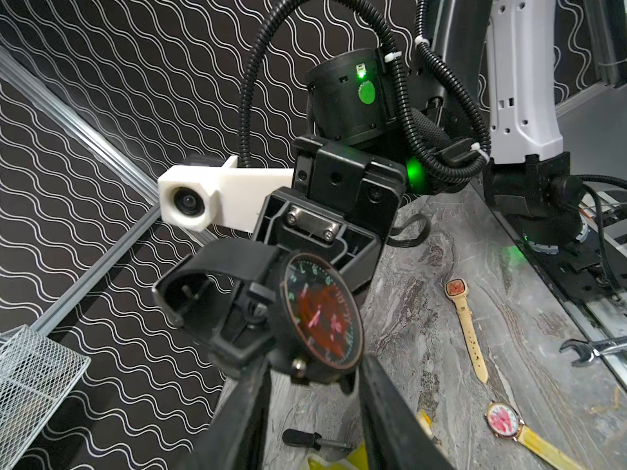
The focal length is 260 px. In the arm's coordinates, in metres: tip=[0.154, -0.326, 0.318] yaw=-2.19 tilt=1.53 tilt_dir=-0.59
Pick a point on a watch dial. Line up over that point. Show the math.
Watch dial: pixel (503, 423)
Spot straight below the gripper: (317, 370)
Offset right in the picture ≈ 0.015 m
Offset up in the picture ≈ 0.088 m (as if seen from straight overhead; perspective puts the point's pixel below the landing spot)
Picture right, in the arm's axes = (cos(yaw), sin(yaw)) = (cos(-2.19), sin(-2.19)) = (-0.580, -0.814)
Picture up, in the arm's axes = (-sin(yaw), cos(yaw)) = (0.814, -0.580)
Move = offset right · picture right + offset up · picture up = 0.015 · (-0.580, -0.814) + 0.088 · (0.814, -0.580) = (0.063, -0.063) m
New position = tip + move = (0.154, -0.326) + (0.063, -0.063) = (0.217, -0.389) m
Distance to move = √(0.063² + (-0.063)²) = 0.089 m
Already lined up (within 0.02 m)? 0.089 ≥ 0.02, so no
